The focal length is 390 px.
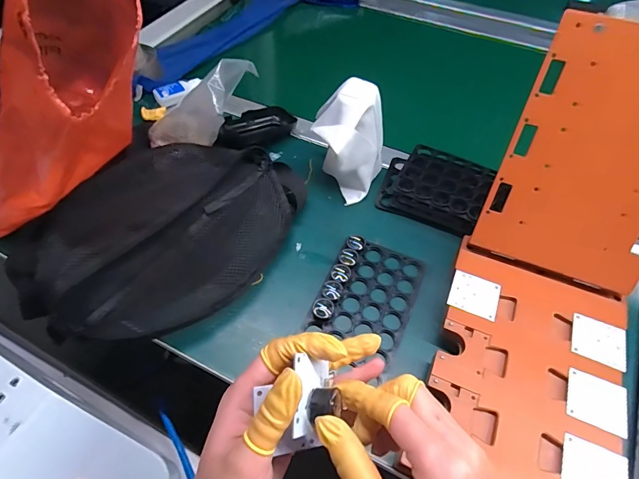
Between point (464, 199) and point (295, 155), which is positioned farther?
point (295, 155)

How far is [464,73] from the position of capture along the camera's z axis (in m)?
0.914

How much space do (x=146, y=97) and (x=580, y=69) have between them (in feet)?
1.949

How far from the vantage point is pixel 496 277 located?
41.0 cm

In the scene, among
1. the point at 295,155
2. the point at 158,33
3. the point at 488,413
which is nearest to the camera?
the point at 488,413

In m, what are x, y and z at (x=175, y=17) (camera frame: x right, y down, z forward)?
(-0.296, -0.457, 0.795)

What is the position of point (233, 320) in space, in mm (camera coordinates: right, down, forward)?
(-91, 86, 412)

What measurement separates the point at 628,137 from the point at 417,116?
68.3 cm

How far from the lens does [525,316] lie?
0.386 metres

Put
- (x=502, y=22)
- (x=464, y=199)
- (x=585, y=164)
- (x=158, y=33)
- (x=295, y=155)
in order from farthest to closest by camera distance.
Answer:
(x=502, y=22) → (x=158, y=33) → (x=295, y=155) → (x=464, y=199) → (x=585, y=164)

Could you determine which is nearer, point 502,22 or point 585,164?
point 585,164

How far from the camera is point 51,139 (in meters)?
0.335

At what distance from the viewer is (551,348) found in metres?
0.368

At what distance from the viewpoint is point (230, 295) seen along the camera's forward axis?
0.422 m

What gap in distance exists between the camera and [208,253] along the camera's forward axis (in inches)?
17.27

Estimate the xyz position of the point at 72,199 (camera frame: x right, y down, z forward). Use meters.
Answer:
(-0.282, -0.046, 0.441)

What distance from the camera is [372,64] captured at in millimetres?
945

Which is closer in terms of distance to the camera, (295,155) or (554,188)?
(554,188)

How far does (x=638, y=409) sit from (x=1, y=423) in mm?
602

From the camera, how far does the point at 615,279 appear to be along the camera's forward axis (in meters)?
0.386

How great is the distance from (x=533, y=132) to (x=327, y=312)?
272 millimetres

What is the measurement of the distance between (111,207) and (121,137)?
0.355 feet

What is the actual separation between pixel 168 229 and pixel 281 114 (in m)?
0.259
